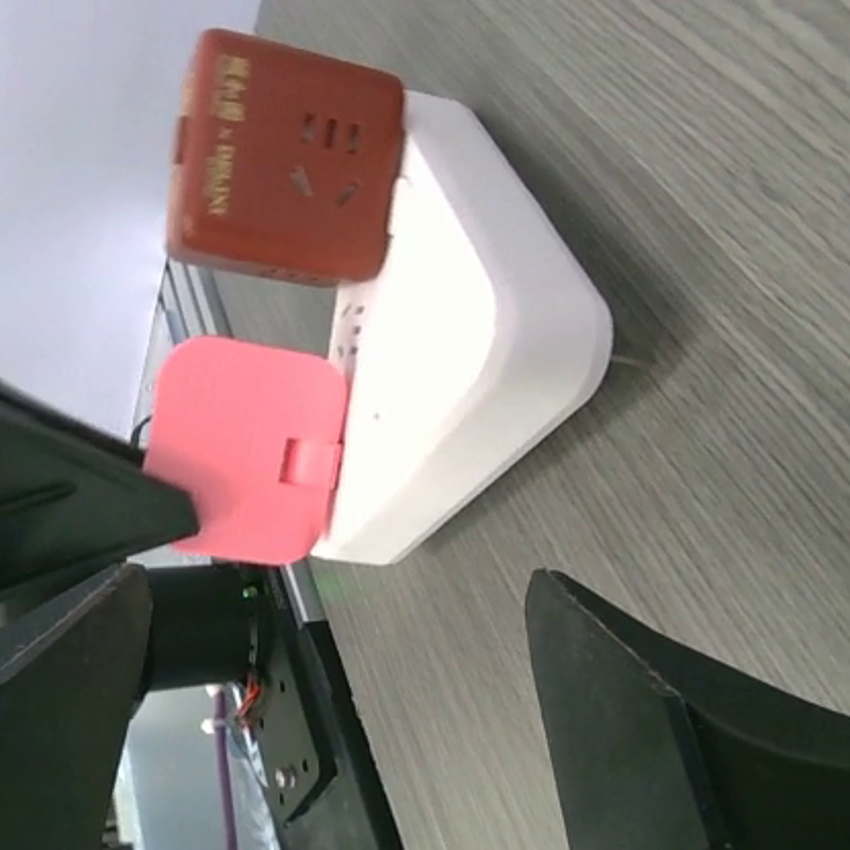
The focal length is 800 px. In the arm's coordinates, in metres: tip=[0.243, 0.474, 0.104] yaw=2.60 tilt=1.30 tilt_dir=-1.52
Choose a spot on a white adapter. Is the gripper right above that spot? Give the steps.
White adapter: pixel (475, 346)
Spot straight below the gripper: (669, 576)
Offset right in the picture ≈ -0.006 m
Offset up in the picture ≈ 0.050 m
Picture right, in the arm's axes = (cos(yaw), sin(yaw)) = (cos(2.60), sin(2.60)) = (-0.857, 0.516)
Picture up, in the arm's axes = (-sin(yaw), cos(yaw)) = (-0.516, -0.857)
Move = offset right × picture right + offset up × picture up = -0.006 × (-0.857, 0.516) + 0.050 × (-0.516, -0.857) = (-0.021, -0.046) m
New position = tip + move = (0.243, 0.474) + (-0.021, -0.046) = (0.222, 0.428) m
Length of the move = √((-0.021)² + (-0.046)²) = 0.051 m
Lined up (within 0.02 m)? 0.051 ≥ 0.02, so no
